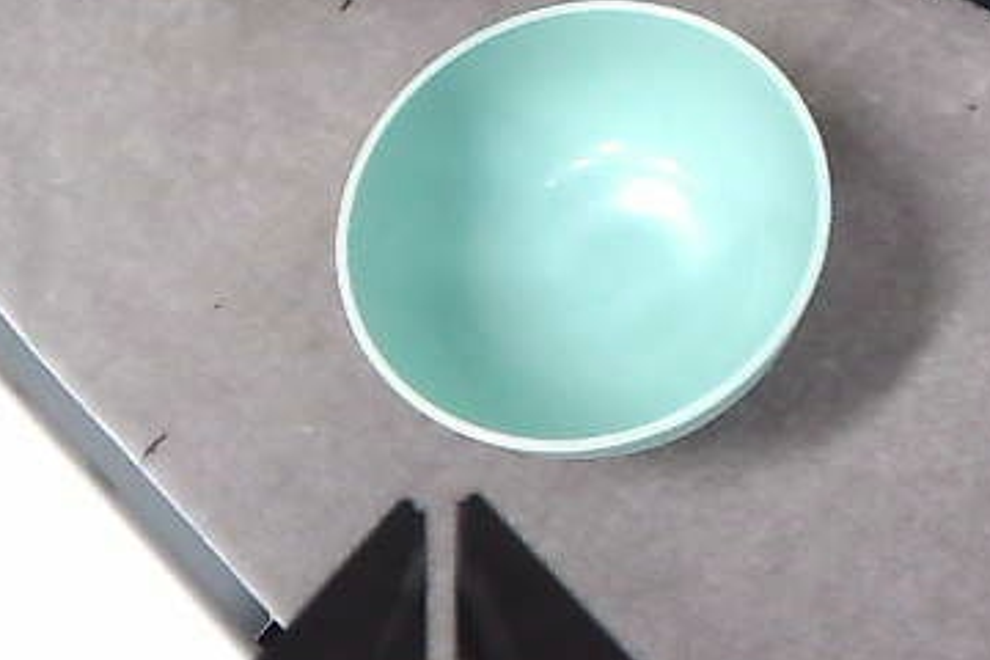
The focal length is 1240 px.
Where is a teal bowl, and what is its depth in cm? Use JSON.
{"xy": [581, 246], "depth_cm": 34.8}
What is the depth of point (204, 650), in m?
0.34
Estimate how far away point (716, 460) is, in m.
0.32
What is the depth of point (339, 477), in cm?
34.7
